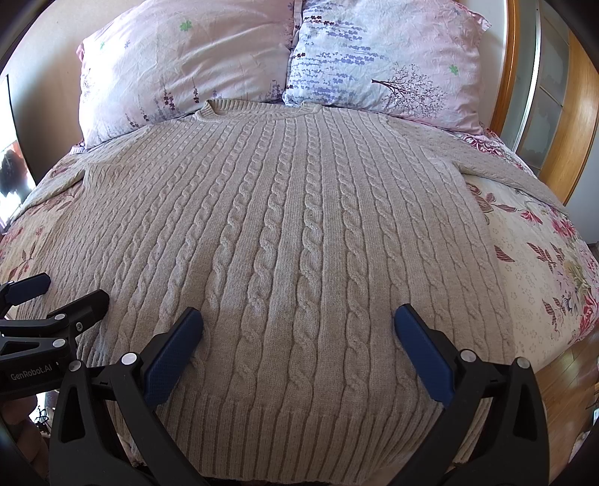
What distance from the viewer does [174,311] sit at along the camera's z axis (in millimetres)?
106

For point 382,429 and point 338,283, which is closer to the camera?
point 382,429

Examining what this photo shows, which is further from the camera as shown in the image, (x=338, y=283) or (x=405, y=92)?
(x=405, y=92)

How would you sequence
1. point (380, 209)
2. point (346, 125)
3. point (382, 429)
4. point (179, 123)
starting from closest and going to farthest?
point (382, 429) < point (380, 209) < point (346, 125) < point (179, 123)

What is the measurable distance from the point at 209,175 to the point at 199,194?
34mm

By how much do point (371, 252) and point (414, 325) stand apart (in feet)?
0.18

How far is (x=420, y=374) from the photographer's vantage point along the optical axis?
0.07 m

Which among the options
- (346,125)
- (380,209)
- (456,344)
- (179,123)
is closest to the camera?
(456,344)

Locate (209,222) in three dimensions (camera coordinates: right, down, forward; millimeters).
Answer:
(-62, -14, 151)

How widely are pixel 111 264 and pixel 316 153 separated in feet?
0.69

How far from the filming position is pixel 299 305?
0.11m

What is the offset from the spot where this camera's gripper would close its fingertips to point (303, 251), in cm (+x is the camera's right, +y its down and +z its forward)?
(0.1, -3.1, 0.4)

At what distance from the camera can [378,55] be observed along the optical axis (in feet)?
0.92

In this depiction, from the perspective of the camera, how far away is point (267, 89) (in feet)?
1.17

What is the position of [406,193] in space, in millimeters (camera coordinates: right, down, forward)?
(89, -41, 174)

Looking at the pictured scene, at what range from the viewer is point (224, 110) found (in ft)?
1.18

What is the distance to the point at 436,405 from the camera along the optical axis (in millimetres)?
72

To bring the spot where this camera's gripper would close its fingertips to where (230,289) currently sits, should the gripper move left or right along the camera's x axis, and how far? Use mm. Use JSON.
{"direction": "left", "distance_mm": 38}

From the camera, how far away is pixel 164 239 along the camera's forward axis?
0.467ft

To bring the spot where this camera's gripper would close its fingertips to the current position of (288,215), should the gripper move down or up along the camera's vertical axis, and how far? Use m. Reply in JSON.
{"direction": "up", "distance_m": 0.055}

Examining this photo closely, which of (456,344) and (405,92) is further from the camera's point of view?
(405,92)

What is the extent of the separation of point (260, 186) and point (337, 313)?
0.12 metres

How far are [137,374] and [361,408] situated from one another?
0.09 m

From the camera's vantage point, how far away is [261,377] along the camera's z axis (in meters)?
0.09

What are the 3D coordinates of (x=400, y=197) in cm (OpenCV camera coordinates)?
(8.1, -3.6, 17.0)

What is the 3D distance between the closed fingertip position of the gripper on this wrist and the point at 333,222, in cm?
5.8

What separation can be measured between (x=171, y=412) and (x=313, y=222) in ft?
0.45
